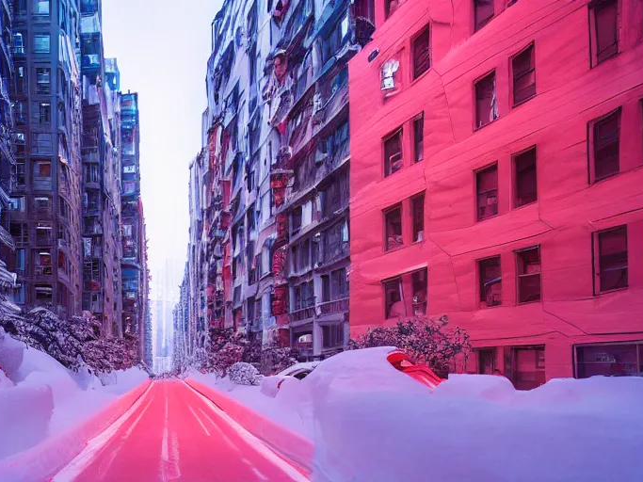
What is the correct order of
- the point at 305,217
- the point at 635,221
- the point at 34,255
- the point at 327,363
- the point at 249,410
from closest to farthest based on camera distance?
1. the point at 635,221
2. the point at 327,363
3. the point at 249,410
4. the point at 305,217
5. the point at 34,255

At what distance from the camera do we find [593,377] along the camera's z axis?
257 inches

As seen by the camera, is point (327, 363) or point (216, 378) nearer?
point (327, 363)

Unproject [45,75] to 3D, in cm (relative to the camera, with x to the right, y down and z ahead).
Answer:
(-2018, -1209, 4943)

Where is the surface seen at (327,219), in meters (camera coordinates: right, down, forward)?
(0.19, -0.69, 22.14)

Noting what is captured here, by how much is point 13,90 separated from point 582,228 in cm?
4666

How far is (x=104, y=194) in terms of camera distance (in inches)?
3029

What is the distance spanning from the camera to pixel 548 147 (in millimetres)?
11453

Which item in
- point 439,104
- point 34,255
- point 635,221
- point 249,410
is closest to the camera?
point 635,221

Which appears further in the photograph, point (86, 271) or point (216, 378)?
point (86, 271)

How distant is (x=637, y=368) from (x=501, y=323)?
3.57m

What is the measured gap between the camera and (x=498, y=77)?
13062mm

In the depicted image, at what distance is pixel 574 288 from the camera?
10.7 meters

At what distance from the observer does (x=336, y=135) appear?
69.5 ft

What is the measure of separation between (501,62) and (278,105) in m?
19.0

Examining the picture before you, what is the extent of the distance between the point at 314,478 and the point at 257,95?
109 ft

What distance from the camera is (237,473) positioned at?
35.4 feet

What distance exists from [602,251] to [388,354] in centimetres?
401

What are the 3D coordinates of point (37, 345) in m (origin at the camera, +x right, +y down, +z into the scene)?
(-10.27, 3.76, 24.40)

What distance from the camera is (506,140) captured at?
12.8m

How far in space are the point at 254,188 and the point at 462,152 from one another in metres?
28.4

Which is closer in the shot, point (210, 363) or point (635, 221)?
point (635, 221)

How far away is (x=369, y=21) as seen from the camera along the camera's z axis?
18175 millimetres
